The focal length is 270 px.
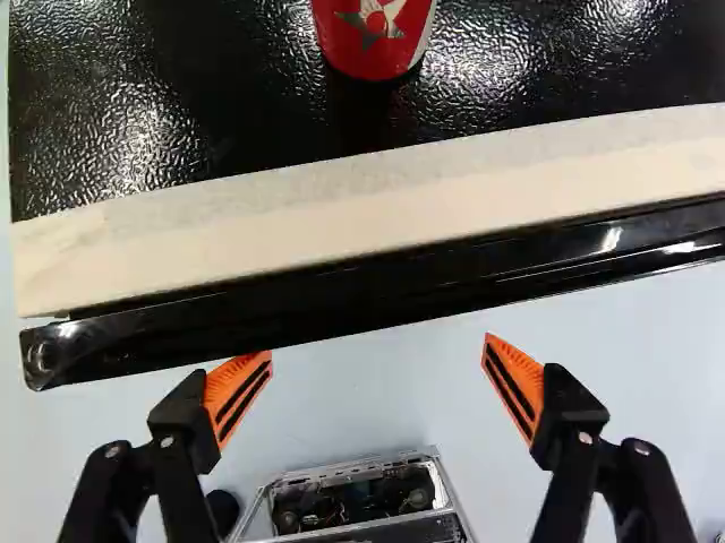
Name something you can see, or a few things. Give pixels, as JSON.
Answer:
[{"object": "fridge door", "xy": [272, 315]}, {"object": "flat cream strip", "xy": [375, 216]}]

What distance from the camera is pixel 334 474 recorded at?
33.21 inches

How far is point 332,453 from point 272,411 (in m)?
0.24

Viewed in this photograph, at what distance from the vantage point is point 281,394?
90.7 cm

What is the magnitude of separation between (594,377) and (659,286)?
1.361 feet

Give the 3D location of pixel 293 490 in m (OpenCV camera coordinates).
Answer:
(-0.241, 0.632, 0.814)

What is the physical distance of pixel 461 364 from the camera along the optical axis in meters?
0.92

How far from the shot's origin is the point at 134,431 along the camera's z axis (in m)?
0.89

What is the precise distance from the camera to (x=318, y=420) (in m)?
0.90

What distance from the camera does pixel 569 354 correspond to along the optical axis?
3.061ft

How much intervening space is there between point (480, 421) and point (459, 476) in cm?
19.5

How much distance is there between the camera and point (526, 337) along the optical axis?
933 mm

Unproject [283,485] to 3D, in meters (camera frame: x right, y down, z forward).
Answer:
(-0.276, 0.625, 0.824)

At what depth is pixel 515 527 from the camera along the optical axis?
882 millimetres

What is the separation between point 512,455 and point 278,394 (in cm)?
81.2
